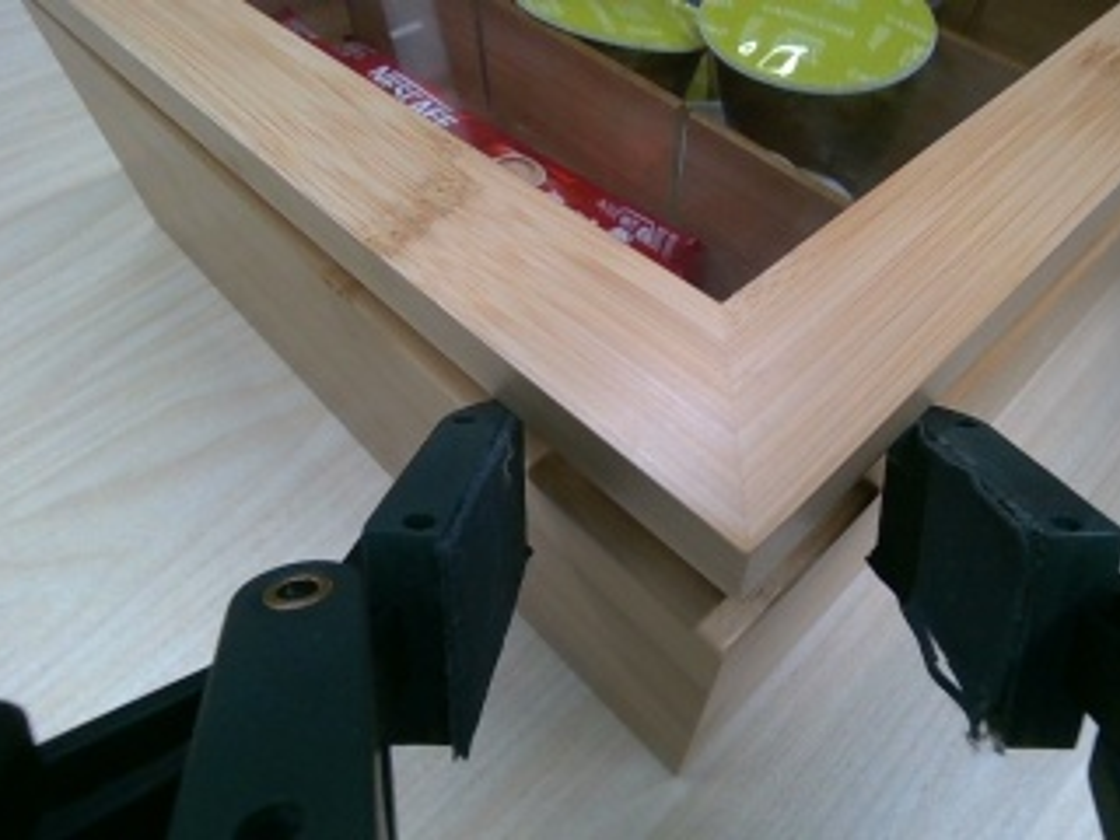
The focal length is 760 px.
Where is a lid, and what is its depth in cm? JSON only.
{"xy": [810, 43], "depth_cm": 16.5}
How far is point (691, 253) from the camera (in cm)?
17.3
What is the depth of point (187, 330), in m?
0.21
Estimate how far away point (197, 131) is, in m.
0.13
